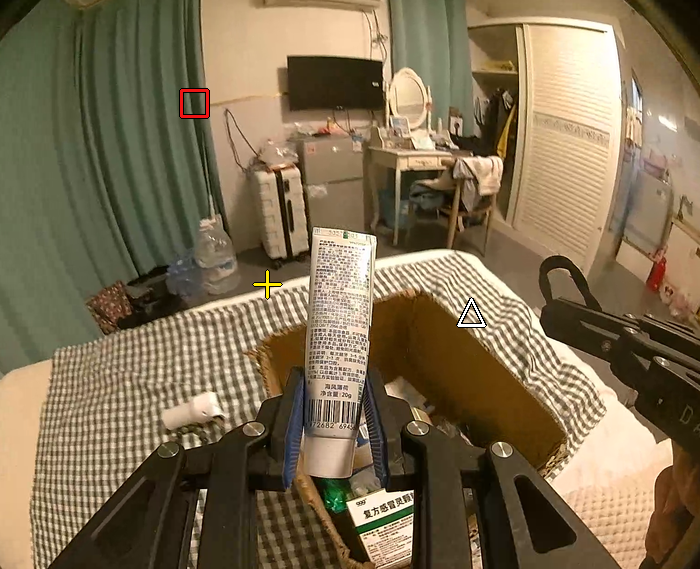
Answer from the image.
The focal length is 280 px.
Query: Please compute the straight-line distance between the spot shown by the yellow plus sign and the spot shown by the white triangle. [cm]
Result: 136.3 cm
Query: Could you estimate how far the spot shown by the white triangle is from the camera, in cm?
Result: 53.7 cm
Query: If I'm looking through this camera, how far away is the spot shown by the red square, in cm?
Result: 141.4 cm
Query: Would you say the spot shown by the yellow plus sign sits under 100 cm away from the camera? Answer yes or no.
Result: no
